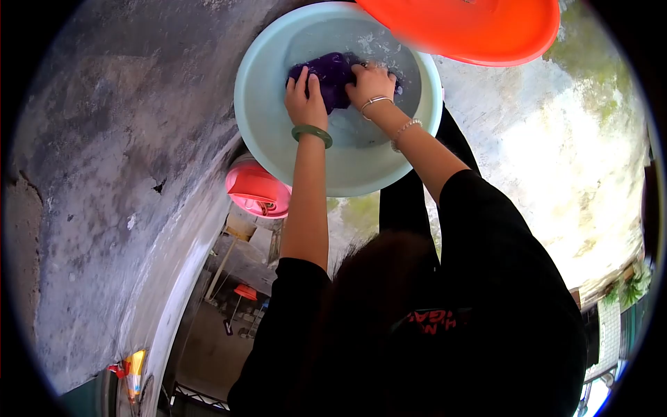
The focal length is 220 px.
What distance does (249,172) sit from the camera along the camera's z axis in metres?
0.643

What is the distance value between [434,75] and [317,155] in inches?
9.95

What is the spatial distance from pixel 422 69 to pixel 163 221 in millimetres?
624

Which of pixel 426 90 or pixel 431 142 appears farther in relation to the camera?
pixel 426 90

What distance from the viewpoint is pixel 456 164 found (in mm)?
249

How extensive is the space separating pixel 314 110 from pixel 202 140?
10.84 inches

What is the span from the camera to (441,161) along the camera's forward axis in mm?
256

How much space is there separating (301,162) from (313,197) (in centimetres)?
5.9

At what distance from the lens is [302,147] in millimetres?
324

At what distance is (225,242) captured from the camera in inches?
85.78

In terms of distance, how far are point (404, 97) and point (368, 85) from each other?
0.096 m

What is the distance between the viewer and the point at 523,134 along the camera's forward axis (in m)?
0.659

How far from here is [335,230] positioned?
1.610 metres

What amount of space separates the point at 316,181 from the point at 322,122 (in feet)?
0.315

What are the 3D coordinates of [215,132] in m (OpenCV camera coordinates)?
(-0.287, -0.202, 0.444)

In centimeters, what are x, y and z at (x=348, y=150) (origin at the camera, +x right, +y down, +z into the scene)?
(3.7, -14.4, 46.9)

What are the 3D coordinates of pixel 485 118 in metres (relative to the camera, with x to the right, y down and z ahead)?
(0.677, -0.426, 0.696)

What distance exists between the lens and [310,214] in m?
0.319

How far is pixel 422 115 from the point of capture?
1.157 ft
